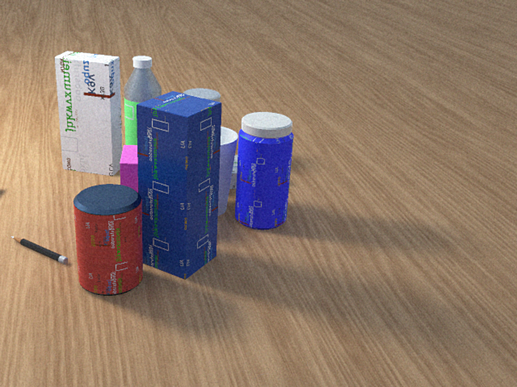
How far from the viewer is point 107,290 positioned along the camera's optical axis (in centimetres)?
74.1

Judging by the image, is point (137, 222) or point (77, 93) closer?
point (137, 222)

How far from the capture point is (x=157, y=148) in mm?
737

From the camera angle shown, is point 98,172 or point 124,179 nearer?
point 124,179

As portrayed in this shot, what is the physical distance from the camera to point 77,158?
3.425 ft

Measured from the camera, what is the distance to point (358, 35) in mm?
2169

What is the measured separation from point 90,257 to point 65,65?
0.380m

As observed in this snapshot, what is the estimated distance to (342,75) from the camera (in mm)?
1691

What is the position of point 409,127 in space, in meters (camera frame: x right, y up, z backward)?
(0.309, 0.134, -1.346)

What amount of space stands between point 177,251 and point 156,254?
3.4cm

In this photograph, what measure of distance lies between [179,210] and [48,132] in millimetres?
551

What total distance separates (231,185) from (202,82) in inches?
23.39

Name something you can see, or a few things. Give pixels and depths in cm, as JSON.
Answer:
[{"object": "box", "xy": [178, 181], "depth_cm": 73.8}]

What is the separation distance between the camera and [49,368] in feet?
2.084

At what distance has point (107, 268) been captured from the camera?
729 mm

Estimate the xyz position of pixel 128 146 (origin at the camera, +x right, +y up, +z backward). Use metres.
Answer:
(-0.177, 0.065, -0.902)

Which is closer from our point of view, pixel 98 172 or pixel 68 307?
pixel 68 307

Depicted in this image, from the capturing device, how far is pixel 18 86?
1442mm
